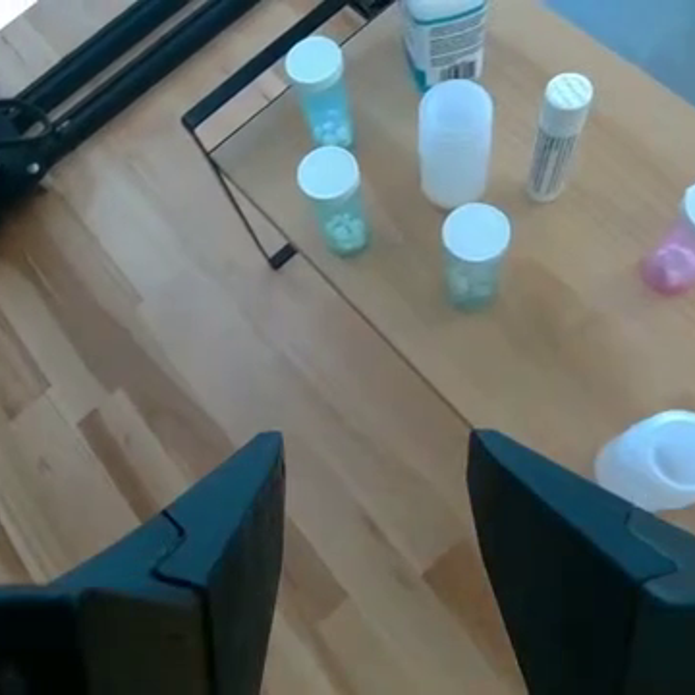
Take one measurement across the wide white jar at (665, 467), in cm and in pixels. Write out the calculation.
True size ≈ 3.2 cm
Endpoints: (650, 417), (677, 508)
Size in the image = √((677 - 650)² + (508 - 417)²) = 95 px
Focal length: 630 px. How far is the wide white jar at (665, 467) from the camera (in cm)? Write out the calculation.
Distance from the camera = focal length · true size / size in the image = 630 · 3.2 / 95 = 21.2 cm
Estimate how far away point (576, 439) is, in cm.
27.8
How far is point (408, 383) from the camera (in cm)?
45.0
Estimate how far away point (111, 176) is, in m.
0.553
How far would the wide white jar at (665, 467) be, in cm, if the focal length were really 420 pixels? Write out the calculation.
Distance from the camera = focal length · true size / size in the image = 420 · 3.2 / 95 = 14.1 cm
